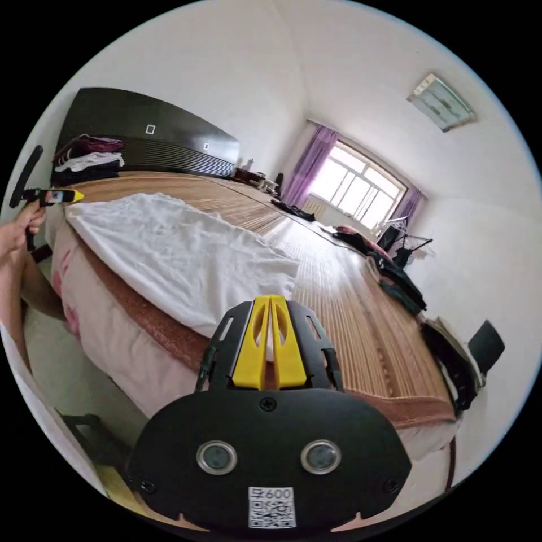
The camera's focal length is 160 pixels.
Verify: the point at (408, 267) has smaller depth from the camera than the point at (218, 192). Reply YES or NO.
NO
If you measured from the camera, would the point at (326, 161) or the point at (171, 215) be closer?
point at (171, 215)
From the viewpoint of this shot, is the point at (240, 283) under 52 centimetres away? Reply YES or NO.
YES
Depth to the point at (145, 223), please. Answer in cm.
32.0
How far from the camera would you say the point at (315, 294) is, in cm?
42.0
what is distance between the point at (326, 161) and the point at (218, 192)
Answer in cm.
435.8
